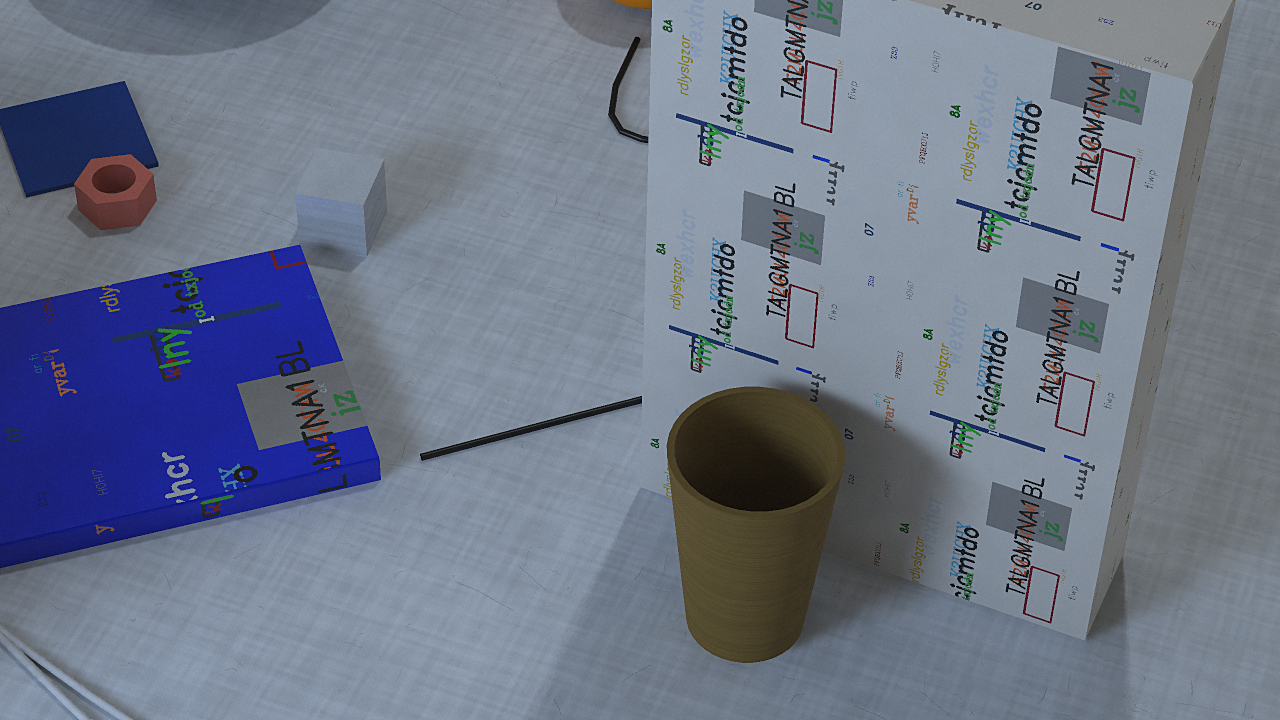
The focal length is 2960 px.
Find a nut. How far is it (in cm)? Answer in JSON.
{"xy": [113, 180], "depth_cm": 140.5}
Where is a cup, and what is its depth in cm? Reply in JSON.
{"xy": [750, 552], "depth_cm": 115.4}
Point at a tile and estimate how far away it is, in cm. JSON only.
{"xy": [73, 135], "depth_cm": 143.4}
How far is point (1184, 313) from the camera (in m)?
1.364
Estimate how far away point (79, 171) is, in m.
1.416
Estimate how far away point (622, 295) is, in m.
1.366
